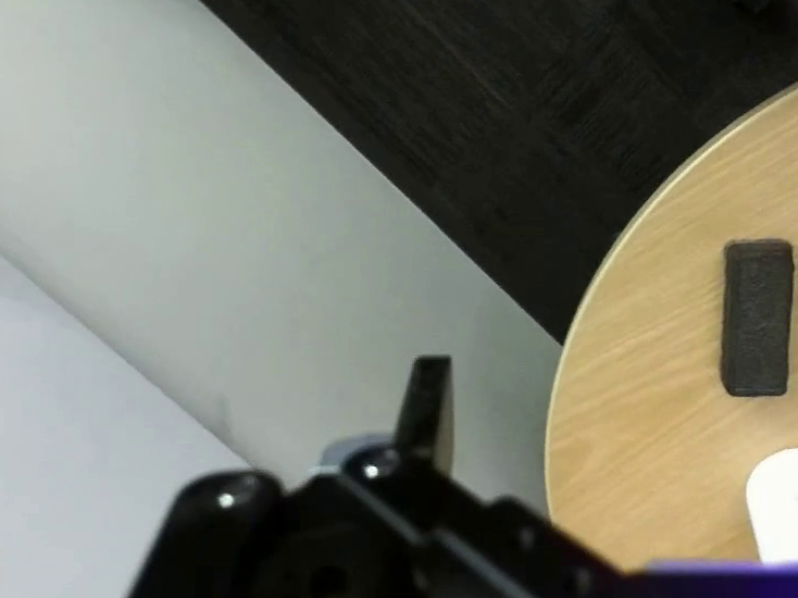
(1) Can you estimate how wide the dark eraser block at pixel <757, 297> actually is?
Solution: 5.1 cm
(2) What is the real-world size of the dark eraser block at pixel <757, 297> at its longest?
Solution: 12.6 cm
(3) Find the distance between the dark eraser block at pixel <757, 297> and the camera.
Solution: 62.0 cm
